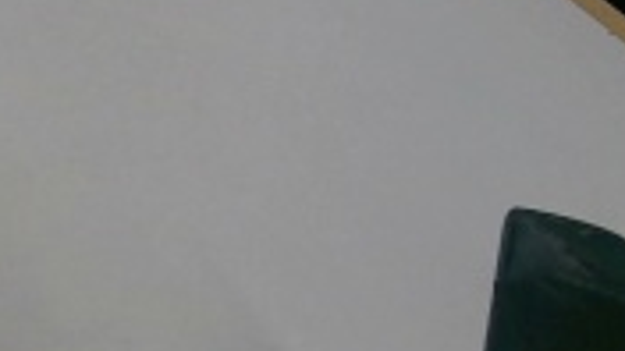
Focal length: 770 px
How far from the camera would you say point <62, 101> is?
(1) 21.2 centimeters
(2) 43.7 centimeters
1
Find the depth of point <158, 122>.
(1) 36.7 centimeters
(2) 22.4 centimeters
2
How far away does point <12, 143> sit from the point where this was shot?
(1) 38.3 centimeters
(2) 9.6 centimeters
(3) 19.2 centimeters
3
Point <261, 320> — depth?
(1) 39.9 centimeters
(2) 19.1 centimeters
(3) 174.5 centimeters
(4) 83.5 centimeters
2
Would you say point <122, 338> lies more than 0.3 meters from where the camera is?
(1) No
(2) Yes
1
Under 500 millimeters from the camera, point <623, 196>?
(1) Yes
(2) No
1
